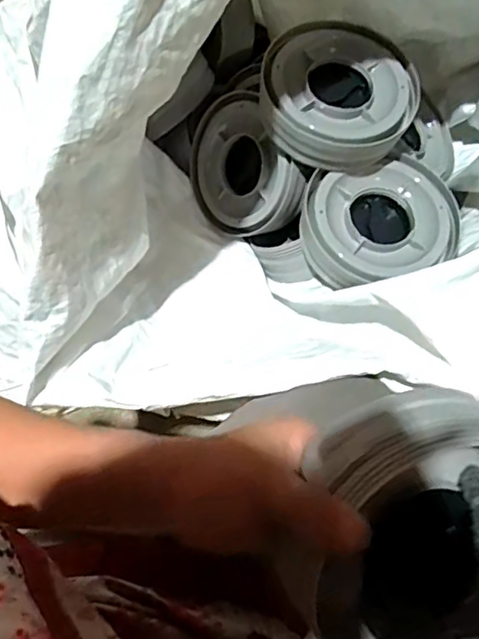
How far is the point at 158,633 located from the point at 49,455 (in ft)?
0.525

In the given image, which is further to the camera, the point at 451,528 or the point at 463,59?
the point at 463,59

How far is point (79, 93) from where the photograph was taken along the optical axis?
1.193 ft

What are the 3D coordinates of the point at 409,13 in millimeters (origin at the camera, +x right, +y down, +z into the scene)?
(170, -305, 566)

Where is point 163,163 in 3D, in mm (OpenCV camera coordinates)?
(-94, -194, 718)

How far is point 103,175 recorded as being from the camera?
0.490 m

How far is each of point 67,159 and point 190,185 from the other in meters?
0.353

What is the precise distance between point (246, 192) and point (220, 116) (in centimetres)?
9.4

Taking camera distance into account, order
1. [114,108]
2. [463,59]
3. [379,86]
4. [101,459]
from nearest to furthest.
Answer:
[101,459], [114,108], [379,86], [463,59]

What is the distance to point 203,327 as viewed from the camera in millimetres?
715

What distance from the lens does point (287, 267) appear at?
2.182 feet

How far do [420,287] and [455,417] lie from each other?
0.704 feet

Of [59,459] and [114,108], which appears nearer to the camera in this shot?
[59,459]

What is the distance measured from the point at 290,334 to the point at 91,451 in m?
0.421

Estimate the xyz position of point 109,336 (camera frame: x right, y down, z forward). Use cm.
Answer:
(-13.1, 1.7, 58.5)

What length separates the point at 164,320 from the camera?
2.272ft

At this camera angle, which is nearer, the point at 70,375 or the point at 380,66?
the point at 70,375

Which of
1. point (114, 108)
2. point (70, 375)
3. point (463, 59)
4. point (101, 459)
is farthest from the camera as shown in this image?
point (463, 59)

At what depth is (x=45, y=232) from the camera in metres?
0.417

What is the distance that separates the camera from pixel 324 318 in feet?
2.309

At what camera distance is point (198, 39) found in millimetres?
390

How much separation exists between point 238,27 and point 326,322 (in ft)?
1.299

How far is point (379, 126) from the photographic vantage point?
22.25 inches
